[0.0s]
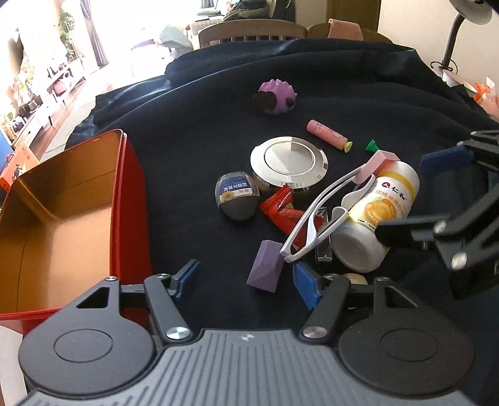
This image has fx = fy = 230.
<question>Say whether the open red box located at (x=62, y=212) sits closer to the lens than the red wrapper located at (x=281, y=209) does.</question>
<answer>no</answer>
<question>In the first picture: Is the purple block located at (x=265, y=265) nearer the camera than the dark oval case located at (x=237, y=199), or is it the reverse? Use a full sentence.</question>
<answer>Comparing how far the purple block located at (x=265, y=265) and the dark oval case located at (x=237, y=199) are from the camera, the nearer is the purple block.</answer>
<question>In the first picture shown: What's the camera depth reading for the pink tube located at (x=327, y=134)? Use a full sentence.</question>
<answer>The pink tube located at (x=327, y=134) appears at a camera distance of 26.0 centimetres.</answer>
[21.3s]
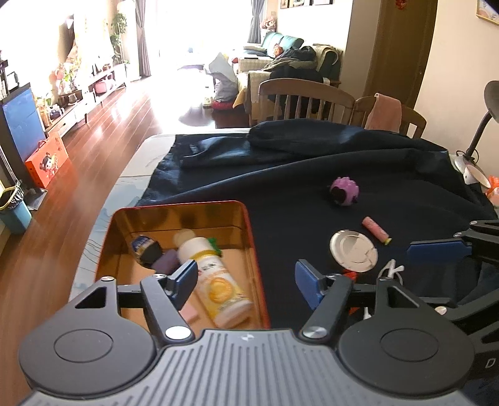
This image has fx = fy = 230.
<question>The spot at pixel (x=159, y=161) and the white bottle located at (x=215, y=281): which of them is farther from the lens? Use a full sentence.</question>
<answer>Comparing how far the spot at pixel (x=159, y=161) and the white bottle located at (x=215, y=281) are from the camera, the farther is the spot at pixel (x=159, y=161).</answer>
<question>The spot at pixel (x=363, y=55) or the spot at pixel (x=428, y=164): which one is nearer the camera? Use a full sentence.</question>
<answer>For the spot at pixel (x=363, y=55) versus the spot at pixel (x=428, y=164), closer to the camera is the spot at pixel (x=428, y=164).</answer>
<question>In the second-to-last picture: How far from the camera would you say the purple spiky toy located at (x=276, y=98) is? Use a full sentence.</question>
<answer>The z-distance from the camera to the purple spiky toy located at (x=276, y=98) is 27.8 centimetres.</answer>
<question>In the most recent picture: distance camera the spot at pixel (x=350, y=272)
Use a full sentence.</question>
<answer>Relative to the camera, the spot at pixel (x=350, y=272) sits at a depth of 28.8 centimetres.</answer>
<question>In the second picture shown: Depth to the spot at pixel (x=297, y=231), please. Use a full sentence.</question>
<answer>The depth at the spot at pixel (x=297, y=231) is 36.0 centimetres.</answer>
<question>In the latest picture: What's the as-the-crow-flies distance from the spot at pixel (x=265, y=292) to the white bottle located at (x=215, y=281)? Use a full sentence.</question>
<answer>distance from the spot at pixel (x=265, y=292) to the white bottle located at (x=215, y=281) is roughly 8.5 centimetres</answer>
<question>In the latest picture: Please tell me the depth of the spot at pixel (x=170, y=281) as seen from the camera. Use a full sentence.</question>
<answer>Looking through the camera, the spot at pixel (x=170, y=281) is about 10.3 centimetres away.</answer>
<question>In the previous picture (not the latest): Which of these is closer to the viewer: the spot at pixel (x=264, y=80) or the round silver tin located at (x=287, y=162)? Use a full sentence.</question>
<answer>Looking at the spot at pixel (x=264, y=80) and the round silver tin located at (x=287, y=162), the camera sits closer to the round silver tin located at (x=287, y=162).</answer>
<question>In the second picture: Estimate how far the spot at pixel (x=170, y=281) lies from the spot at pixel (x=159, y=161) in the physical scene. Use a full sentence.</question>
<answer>From the spot at pixel (x=159, y=161) to the spot at pixel (x=170, y=281) it is 43.3 centimetres.</answer>
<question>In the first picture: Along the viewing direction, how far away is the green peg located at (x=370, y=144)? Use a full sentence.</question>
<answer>The green peg located at (x=370, y=144) has a depth from the camera of 24.9 centimetres.</answer>
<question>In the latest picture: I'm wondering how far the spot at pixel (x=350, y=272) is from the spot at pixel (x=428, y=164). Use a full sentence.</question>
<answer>A straight line from the spot at pixel (x=428, y=164) to the spot at pixel (x=350, y=272) would be 41.8 centimetres long.</answer>
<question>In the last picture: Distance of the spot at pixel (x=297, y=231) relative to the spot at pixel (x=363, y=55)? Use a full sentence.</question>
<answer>In the real scene, the spot at pixel (x=363, y=55) and the spot at pixel (x=297, y=231) are separated by 220.4 centimetres, point to point.</answer>
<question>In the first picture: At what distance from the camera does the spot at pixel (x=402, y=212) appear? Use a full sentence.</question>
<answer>The distance from the camera to the spot at pixel (x=402, y=212) is 15.8 centimetres.</answer>
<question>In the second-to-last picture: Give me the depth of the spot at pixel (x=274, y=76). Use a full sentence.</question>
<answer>The camera is separated from the spot at pixel (x=274, y=76) by 31.8 centimetres.</answer>
